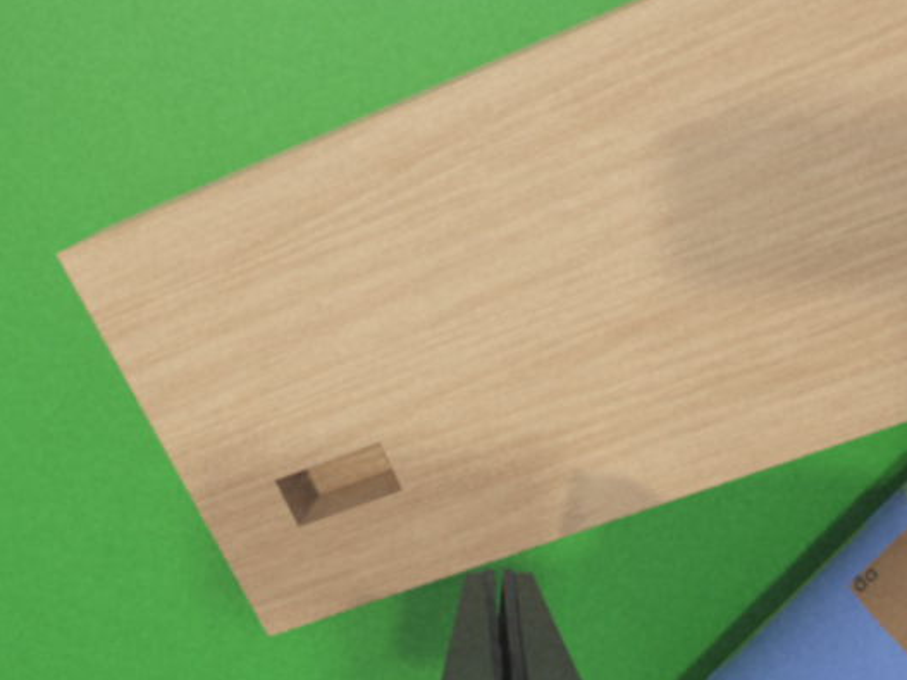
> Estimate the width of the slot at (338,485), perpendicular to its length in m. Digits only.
0.01
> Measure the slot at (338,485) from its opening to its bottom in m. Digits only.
0.01
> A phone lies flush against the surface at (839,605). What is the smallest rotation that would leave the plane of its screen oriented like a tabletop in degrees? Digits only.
83
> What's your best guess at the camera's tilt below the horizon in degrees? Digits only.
71
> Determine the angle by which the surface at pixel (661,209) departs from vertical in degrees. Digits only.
90
